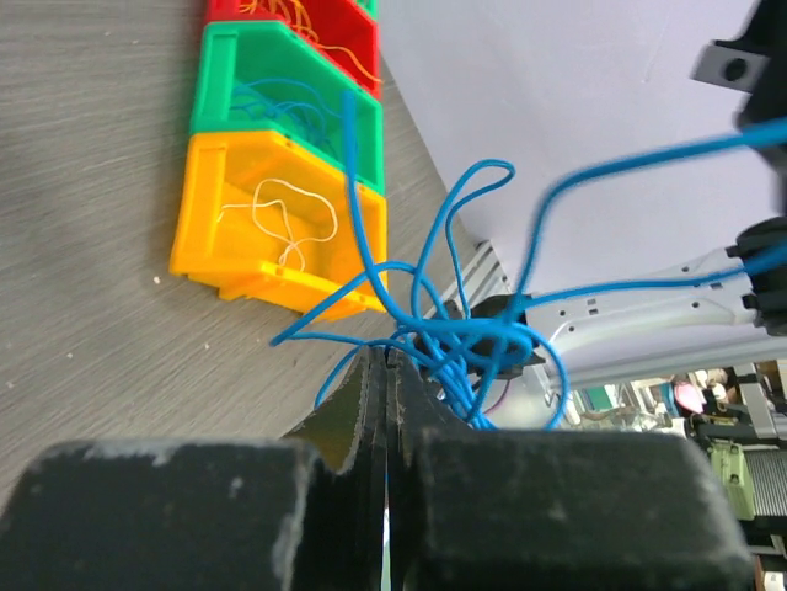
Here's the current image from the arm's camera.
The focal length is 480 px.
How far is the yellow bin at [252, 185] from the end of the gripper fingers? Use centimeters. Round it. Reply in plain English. About 32 centimeters from the yellow bin.
